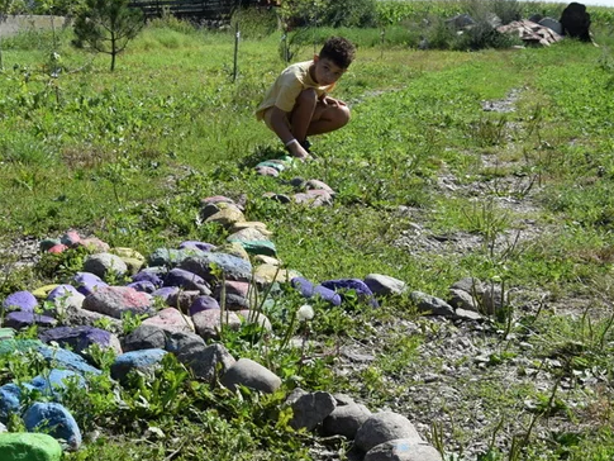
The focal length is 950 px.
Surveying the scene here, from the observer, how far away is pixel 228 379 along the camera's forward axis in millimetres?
3357

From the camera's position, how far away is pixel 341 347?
4039mm

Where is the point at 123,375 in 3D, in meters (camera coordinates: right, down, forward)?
(-0.66, 0.52, 3.36)

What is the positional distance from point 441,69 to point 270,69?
3.58 metres

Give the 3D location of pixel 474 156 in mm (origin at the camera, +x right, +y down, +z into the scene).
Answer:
(1461, -654, 8839)

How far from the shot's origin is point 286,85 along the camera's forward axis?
312 inches

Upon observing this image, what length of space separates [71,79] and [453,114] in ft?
20.2

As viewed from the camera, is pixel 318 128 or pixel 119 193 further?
pixel 318 128

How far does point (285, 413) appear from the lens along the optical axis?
10.4ft

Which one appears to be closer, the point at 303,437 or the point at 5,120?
the point at 303,437

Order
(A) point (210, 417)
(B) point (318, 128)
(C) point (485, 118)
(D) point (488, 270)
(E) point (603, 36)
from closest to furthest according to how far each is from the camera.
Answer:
(A) point (210, 417) < (D) point (488, 270) < (B) point (318, 128) < (C) point (485, 118) < (E) point (603, 36)

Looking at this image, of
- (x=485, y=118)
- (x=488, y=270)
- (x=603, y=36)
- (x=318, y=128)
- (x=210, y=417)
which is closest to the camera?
(x=210, y=417)

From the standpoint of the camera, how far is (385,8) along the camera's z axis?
35.6m

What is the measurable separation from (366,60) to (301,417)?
1738cm

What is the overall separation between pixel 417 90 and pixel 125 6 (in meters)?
8.01

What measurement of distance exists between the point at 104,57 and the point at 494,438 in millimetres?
17293

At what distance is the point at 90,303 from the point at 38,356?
740 millimetres

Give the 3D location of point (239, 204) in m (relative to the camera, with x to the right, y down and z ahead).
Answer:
(-0.45, -0.17, 6.34)

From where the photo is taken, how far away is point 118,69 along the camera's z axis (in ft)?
55.1

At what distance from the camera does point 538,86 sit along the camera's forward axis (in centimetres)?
1530

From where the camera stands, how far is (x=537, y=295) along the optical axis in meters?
4.91

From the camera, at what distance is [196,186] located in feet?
22.0
